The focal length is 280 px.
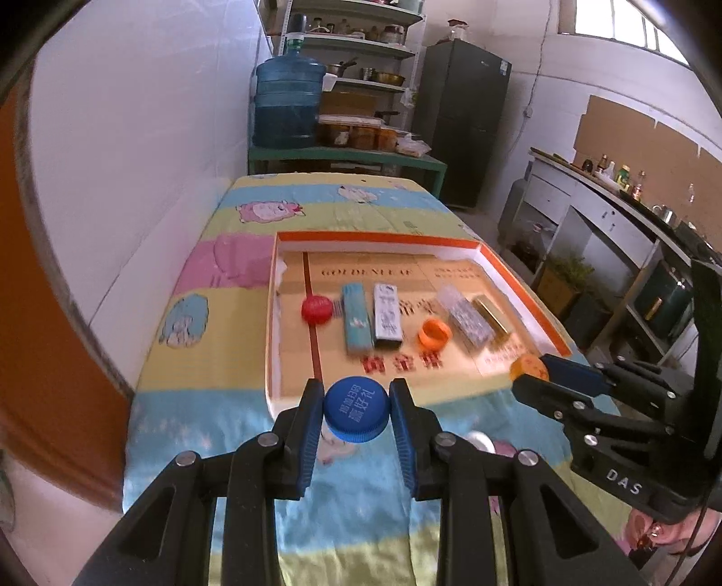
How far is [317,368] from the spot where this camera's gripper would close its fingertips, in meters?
0.098

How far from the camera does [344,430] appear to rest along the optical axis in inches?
4.27

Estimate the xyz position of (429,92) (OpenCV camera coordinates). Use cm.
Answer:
(54.9, -169.5, 153.5)

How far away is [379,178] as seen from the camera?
0.696 metres

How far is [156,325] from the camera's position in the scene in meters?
0.228

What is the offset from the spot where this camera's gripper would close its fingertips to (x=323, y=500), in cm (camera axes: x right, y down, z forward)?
(-2.1, 8.3, 1.7)

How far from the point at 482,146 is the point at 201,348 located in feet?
7.930

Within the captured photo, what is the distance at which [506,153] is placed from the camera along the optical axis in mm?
1792

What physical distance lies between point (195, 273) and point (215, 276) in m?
0.032

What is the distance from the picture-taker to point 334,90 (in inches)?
63.56

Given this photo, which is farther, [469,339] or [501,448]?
[469,339]

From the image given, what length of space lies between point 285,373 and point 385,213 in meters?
0.383

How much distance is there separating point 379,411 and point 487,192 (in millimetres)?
2576

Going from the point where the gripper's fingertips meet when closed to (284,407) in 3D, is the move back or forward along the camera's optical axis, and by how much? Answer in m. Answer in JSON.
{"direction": "forward", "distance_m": 0.038}

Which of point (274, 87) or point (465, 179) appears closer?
point (274, 87)

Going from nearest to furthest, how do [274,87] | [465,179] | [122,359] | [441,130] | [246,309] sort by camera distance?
[122,359]
[246,309]
[274,87]
[441,130]
[465,179]

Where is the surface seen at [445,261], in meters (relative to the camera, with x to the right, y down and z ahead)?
(0.128, -0.079, 0.384)

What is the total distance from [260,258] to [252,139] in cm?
84.1

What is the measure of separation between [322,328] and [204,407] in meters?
0.126

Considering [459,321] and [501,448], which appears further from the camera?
[459,321]

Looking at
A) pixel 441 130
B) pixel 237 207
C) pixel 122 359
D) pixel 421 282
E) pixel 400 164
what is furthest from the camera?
pixel 441 130

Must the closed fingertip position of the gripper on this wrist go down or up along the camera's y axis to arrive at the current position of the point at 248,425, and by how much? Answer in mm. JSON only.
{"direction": "down", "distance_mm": 44}

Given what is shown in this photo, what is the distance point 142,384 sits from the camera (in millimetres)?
179

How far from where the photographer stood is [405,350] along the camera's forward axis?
250 mm

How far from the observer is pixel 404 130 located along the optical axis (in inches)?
70.63

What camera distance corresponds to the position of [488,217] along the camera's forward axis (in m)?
2.161

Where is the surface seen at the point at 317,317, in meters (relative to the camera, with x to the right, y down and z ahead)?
(-0.036, 0.002, 0.253)
